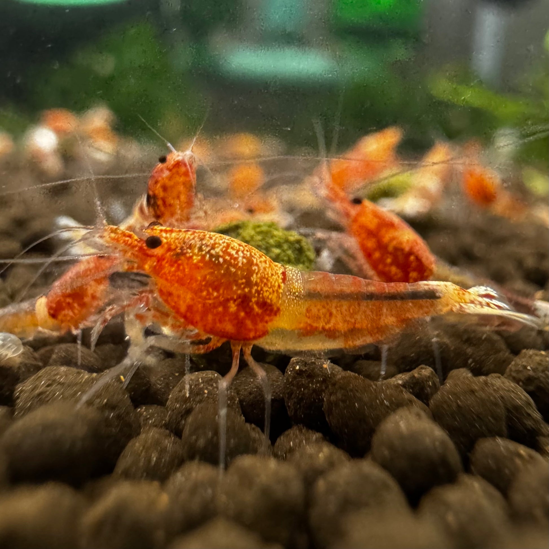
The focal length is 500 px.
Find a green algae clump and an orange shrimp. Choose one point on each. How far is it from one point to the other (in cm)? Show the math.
Green algae clump: at (273, 242), depth ≈ 3.2 cm
Orange shrimp: at (283, 294), depth ≈ 2.8 cm
Offset across the image ≈ 0.3 cm
Depth offset = 3.2 - 2.8 = 0.4 cm
Total distance = √(offset across the image² + depth offset²) = √(0.3² + 0.4²) = 0.5 cm
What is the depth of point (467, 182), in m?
0.042
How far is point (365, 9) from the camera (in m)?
0.034
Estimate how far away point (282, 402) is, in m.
0.026
